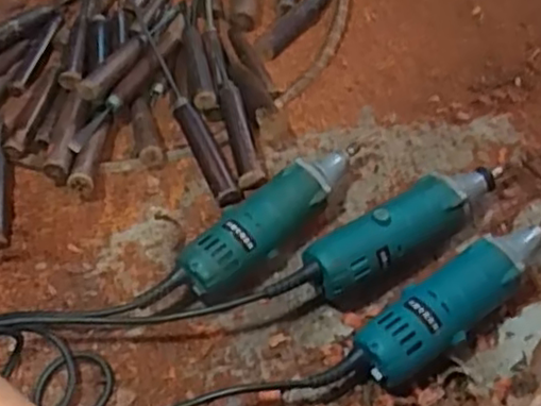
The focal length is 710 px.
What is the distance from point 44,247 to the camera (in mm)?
661

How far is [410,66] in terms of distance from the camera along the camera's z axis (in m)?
0.774

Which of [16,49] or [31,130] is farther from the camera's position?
[16,49]

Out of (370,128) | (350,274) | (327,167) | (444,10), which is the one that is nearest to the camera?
(350,274)

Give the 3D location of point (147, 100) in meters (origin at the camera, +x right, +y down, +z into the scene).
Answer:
(-0.133, -0.110, 0.762)

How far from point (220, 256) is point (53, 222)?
189 mm

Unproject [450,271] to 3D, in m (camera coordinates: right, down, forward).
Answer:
(0.147, 0.056, 0.578)

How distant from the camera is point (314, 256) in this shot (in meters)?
0.582

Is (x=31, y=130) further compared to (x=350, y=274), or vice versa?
(x=31, y=130)

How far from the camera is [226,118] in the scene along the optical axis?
71.3cm

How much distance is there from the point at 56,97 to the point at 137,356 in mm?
299

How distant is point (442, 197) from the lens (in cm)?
62.1

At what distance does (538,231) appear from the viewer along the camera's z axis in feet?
2.018

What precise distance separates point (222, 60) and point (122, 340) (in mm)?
323

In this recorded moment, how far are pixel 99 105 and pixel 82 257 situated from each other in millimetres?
160

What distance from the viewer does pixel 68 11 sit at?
0.830 meters

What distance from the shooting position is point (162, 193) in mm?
690

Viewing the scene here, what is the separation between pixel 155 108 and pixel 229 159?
0.114m

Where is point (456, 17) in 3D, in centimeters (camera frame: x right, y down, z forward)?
(21.2, -21.1, 81.2)

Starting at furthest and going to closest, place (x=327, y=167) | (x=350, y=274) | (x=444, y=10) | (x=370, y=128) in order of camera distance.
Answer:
(x=444, y=10), (x=370, y=128), (x=327, y=167), (x=350, y=274)

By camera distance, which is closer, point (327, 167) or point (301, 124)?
point (327, 167)

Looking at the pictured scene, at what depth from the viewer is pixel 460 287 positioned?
569 millimetres

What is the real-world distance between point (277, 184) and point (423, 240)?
0.447 feet
